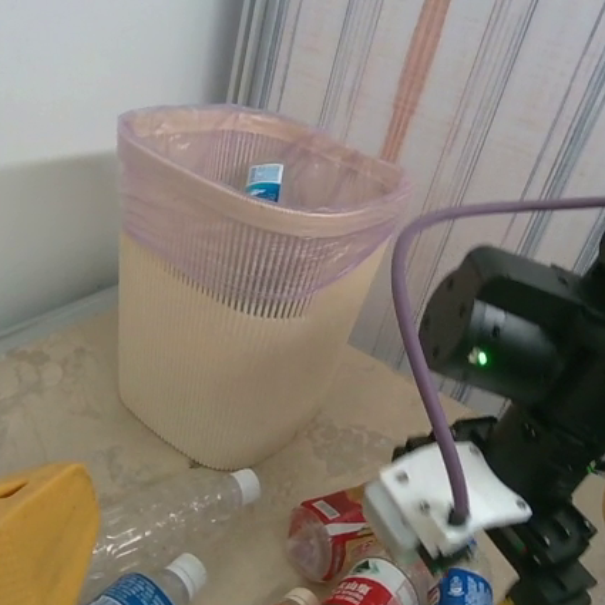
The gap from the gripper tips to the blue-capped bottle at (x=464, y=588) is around forty-three centimetres.
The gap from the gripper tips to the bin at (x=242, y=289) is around thirty-seven centimetres.
